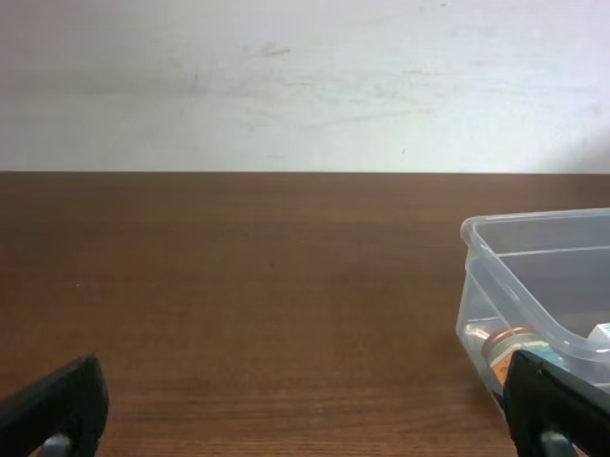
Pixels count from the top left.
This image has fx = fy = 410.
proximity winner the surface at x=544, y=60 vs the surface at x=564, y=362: the surface at x=564, y=362
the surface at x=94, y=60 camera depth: 55.1 cm
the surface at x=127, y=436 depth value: 26.1 cm
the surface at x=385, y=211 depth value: 52.2 cm
